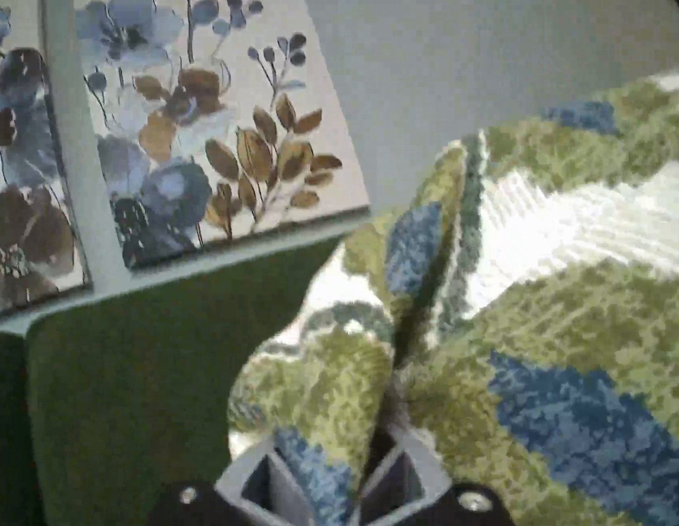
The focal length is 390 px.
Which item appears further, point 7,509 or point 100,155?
point 100,155

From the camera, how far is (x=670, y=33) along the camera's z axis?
1.161 m

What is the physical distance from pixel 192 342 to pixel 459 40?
1.201 meters

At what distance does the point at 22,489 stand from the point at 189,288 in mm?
358

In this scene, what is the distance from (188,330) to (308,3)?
3.366 ft

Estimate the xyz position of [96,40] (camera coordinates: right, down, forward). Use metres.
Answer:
(-0.614, -0.582, 0.922)

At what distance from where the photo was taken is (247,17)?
1.020 metres

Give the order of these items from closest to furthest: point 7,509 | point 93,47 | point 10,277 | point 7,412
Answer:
point 7,509, point 7,412, point 10,277, point 93,47

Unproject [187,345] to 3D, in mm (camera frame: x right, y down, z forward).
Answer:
(-207, 109, 515)

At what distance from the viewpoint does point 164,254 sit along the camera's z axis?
0.882 meters

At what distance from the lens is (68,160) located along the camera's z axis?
35.00 inches

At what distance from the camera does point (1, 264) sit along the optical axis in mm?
792

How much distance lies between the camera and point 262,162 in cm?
96.9

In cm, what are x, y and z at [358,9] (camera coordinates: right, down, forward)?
(5.9, -74.8, 114.1)

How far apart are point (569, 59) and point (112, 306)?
1585 mm

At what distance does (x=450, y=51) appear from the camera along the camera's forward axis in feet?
3.905

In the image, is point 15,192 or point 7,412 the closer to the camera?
point 7,412

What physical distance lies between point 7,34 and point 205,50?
55.7cm

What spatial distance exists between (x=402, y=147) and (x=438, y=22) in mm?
463

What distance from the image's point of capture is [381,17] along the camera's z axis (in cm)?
115.5

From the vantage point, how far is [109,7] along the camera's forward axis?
94.1cm

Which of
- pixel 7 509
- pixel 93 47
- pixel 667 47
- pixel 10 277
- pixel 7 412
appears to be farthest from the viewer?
pixel 667 47

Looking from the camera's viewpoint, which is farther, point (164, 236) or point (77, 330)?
point (164, 236)
